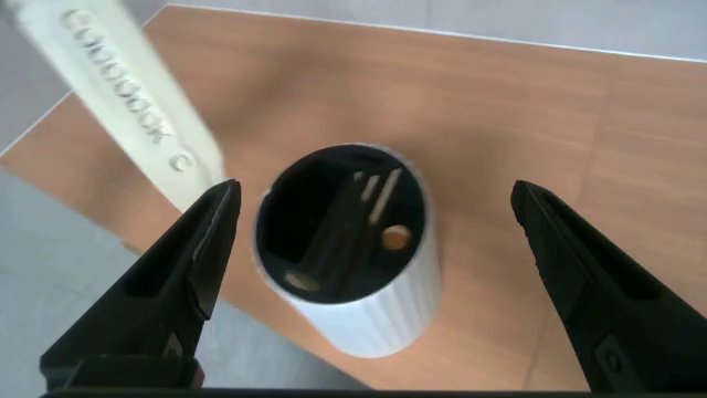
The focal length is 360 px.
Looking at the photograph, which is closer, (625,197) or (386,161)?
(386,161)

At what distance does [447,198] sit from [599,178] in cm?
20.2

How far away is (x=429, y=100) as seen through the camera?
0.630 metres

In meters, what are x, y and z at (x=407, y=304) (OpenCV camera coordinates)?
(0.047, 0.090, 0.304)

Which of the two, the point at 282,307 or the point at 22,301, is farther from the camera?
the point at 22,301

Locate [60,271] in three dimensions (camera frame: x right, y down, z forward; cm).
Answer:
(-82.2, 20.9, 100.9)

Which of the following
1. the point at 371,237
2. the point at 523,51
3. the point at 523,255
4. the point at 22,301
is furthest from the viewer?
the point at 22,301

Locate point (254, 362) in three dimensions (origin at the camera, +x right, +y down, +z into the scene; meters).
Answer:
(-0.345, 0.586, 1.279)

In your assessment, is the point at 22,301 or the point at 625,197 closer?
the point at 625,197

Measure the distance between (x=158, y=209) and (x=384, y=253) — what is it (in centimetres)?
52.0

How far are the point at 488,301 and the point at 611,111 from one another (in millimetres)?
351

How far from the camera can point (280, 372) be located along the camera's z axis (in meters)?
1.245

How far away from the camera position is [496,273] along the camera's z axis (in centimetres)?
45.0

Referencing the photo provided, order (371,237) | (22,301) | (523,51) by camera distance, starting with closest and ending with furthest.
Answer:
(371,237), (523,51), (22,301)

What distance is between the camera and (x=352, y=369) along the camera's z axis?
426 mm

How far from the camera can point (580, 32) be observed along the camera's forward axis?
1.934 ft

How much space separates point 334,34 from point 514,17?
0.368 m

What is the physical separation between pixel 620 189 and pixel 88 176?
0.936 metres

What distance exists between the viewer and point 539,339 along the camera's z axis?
402 mm

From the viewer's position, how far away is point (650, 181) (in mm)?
468

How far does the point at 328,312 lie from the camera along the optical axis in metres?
0.275

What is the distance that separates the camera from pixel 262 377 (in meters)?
1.257

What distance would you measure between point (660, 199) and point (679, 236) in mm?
52
